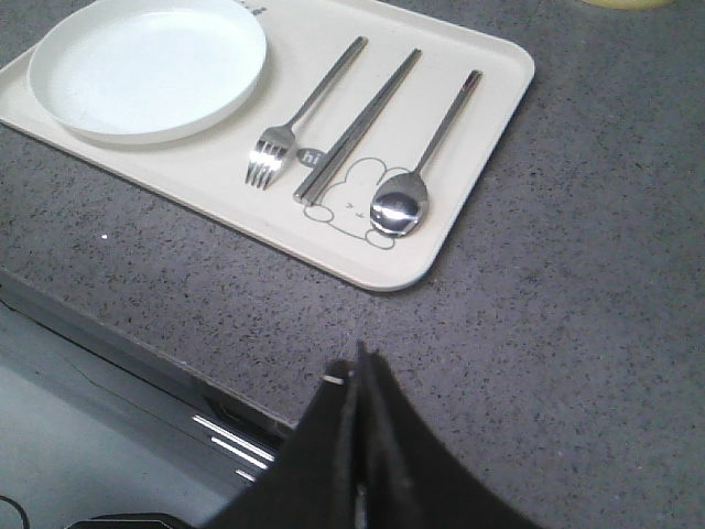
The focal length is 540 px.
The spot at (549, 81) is 0.0 inches above the countertop.
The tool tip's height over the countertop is 7.0 inches.
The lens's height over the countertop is 11.5 inches.
